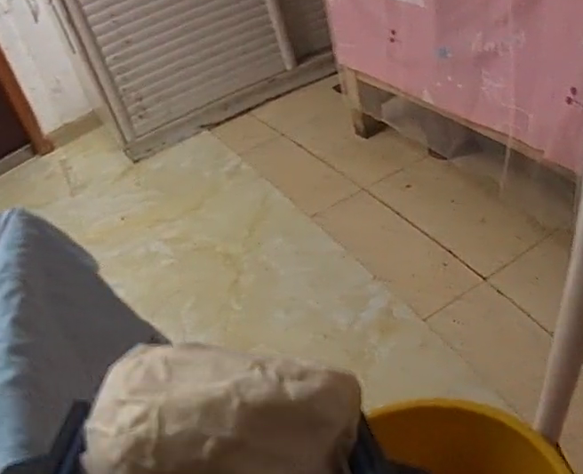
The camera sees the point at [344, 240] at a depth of 1.42 meters.
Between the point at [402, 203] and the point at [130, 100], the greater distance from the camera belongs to the point at [130, 100].
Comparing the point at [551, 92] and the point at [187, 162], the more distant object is the point at [187, 162].
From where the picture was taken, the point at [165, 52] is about 1.91 meters away.
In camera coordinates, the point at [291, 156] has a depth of 1.80 meters.
